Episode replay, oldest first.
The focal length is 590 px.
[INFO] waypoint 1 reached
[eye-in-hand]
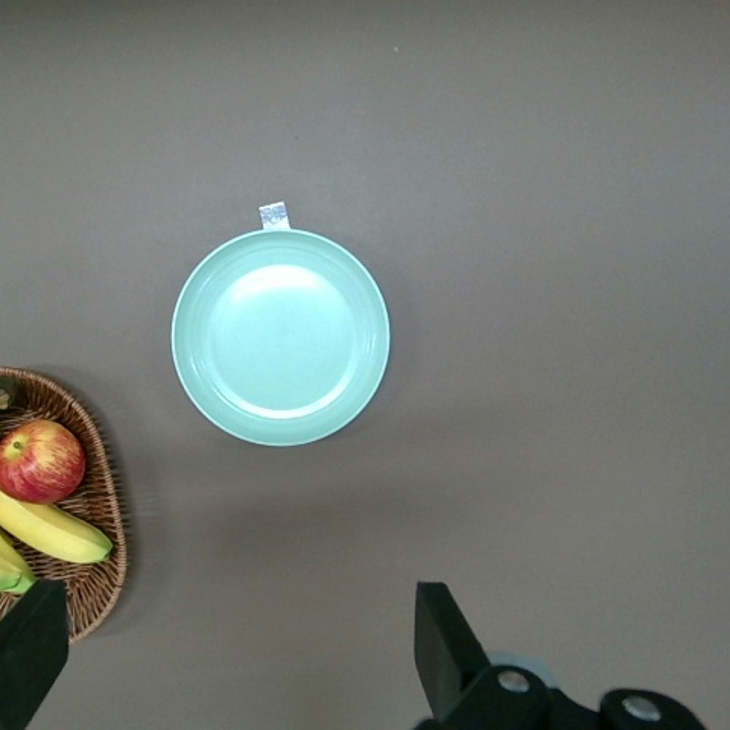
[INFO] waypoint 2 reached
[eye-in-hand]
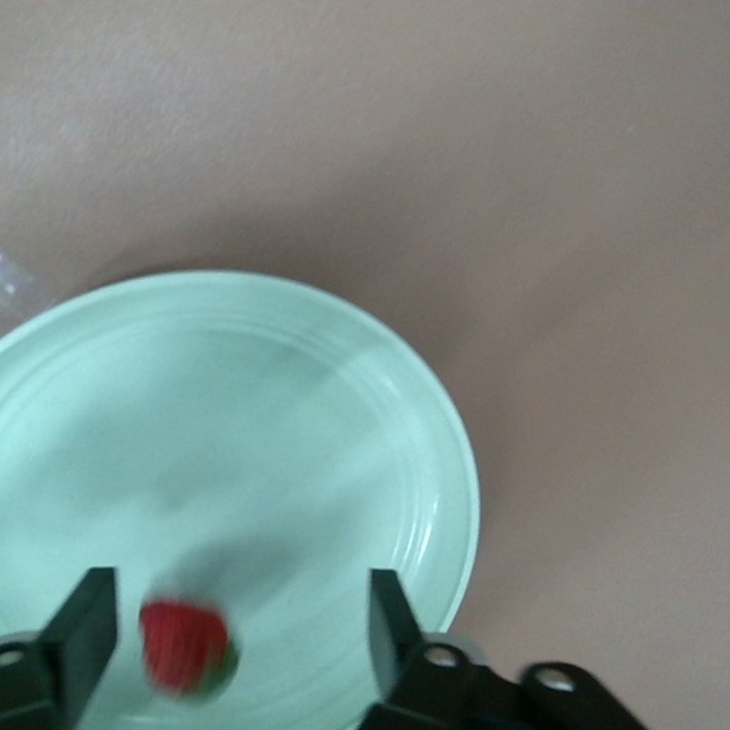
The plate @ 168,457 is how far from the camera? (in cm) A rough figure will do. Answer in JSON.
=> {"estimate_cm": 21}
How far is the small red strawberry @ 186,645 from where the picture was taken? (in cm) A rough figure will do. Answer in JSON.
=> {"estimate_cm": 19}
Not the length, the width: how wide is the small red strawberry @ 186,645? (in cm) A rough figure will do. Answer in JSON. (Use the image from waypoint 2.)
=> {"estimate_cm": 3}
